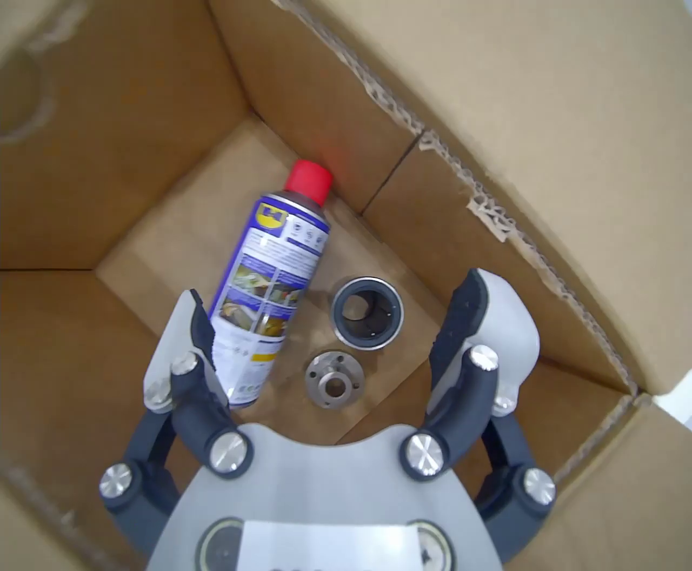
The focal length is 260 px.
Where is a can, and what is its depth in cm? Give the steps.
Pixel: (270, 270)
Edges: (227, 265), (301, 298)
Apparent size = √((301 − 227)² + (298 − 265)²) = 81 px
True size ≈ 5.9 cm
Depth = focal length × true size / apparent size = 260 × 5.9 / 81 = 18.9 cm
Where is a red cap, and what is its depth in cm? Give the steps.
Pixel: (308, 179)
Edges: (291, 171), (329, 189)
Apparent size = √((329 − 291)² + (189 − 171)²) = 42 px
True size ≈ 3.2 cm
Depth = focal length × true size / apparent size = 260 × 3.2 / 42 = 19.8 cm
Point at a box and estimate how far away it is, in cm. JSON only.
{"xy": [520, 143], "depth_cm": 8.7}
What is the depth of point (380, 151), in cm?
12.7
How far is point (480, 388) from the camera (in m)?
0.07
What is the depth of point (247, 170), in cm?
23.9
